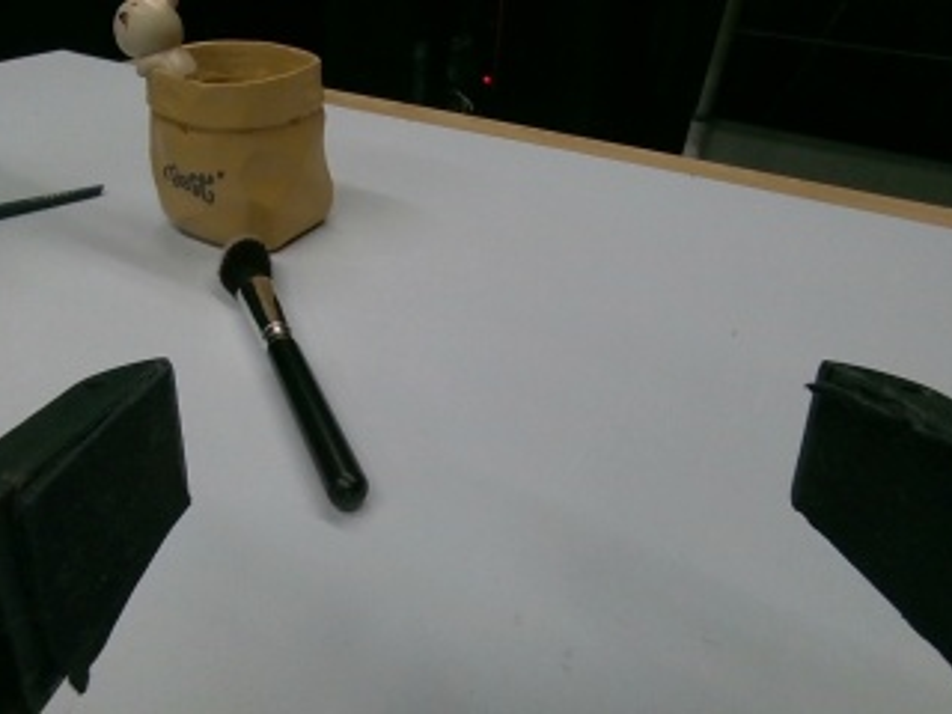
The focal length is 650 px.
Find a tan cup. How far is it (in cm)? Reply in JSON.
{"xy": [239, 171], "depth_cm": 27.5}
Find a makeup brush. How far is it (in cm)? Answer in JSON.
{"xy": [245, 272], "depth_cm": 26.1}
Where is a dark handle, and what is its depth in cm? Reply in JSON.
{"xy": [340, 474], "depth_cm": 17.7}
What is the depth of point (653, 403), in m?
0.22
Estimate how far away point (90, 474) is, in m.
0.07
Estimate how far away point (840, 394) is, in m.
0.08
